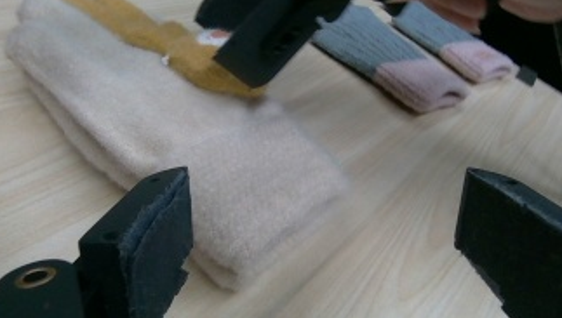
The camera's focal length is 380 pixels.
What's the distance from my viewpoint to pixel (350, 195)?
A. 8 cm
B. 21 cm
C. 13 cm
B. 21 cm
What's the distance from my viewpoint to pixel (300, 120)?
A. 3 cm
B. 7 cm
C. 13 cm
D. 25 cm
D. 25 cm
What's the distance from my viewpoint to pixel (270, 181)?
A. 17 cm
B. 40 cm
C. 63 cm
D. 26 cm
A. 17 cm
What's the distance from my viewpoint to pixel (331, 214)?
A. 39 cm
B. 10 cm
C. 5 cm
D. 20 cm
D. 20 cm
What's the distance from my viewpoint to pixel (32, 172)?
A. 32 cm
B. 17 cm
B. 17 cm
What's the distance from my viewpoint to pixel (103, 317)?
A. 6 cm
B. 3 cm
A. 6 cm
